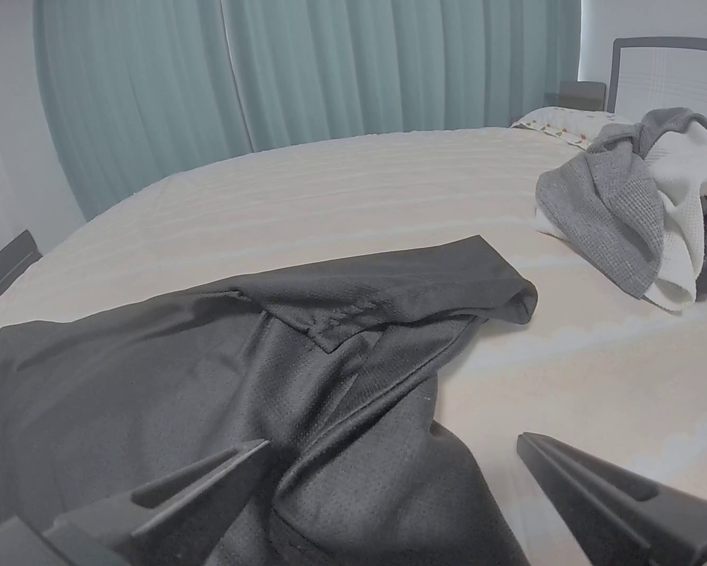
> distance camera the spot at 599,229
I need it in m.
0.158 m
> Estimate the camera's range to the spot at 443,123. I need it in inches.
47.1 in
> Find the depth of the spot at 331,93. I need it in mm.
1179 mm
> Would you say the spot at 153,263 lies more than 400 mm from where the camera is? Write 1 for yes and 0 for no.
0
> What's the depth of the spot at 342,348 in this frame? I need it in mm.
131 mm
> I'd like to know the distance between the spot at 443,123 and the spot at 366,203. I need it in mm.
1199 mm
